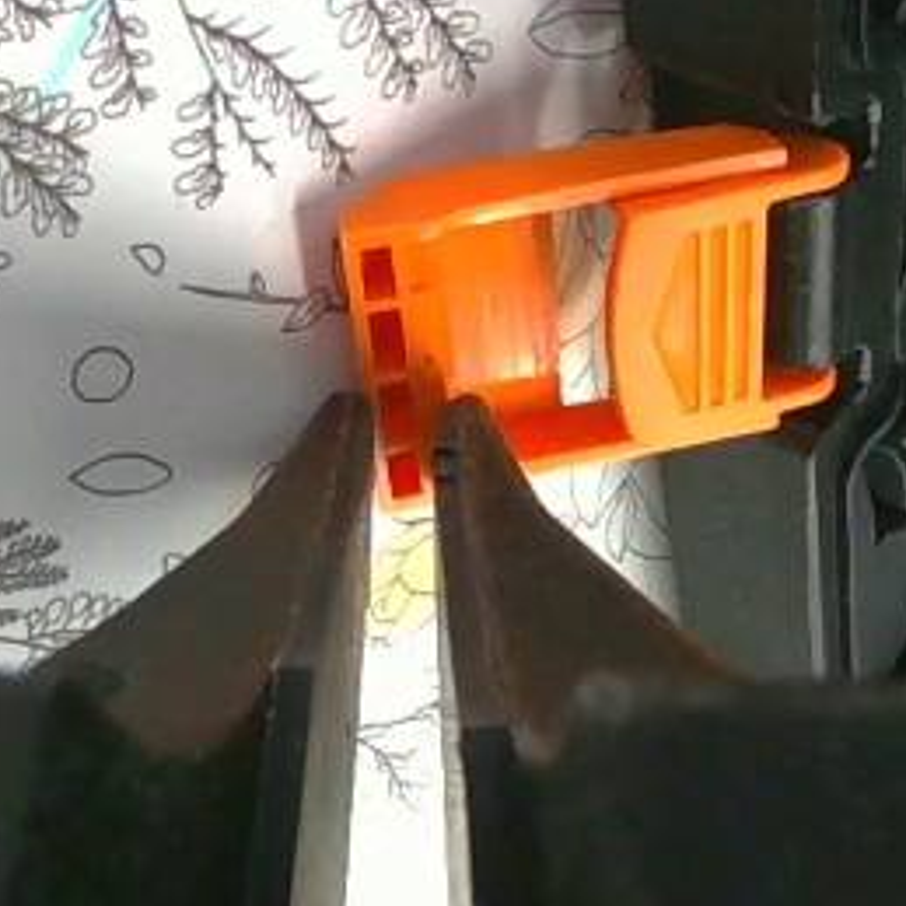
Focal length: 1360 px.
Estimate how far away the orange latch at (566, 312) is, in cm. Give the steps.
True size ≈ 4.4 cm
Opposite edges: (358, 352), (764, 275)
Size in pixels = √((764 - 358)² + (352 - 275)²) = 413 px
Distance = focal length × true size / size in pixels = 1360 × 4.4 / 413 = 14.5 cm
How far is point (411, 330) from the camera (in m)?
0.142
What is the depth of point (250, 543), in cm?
10.0
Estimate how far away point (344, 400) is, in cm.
14.2
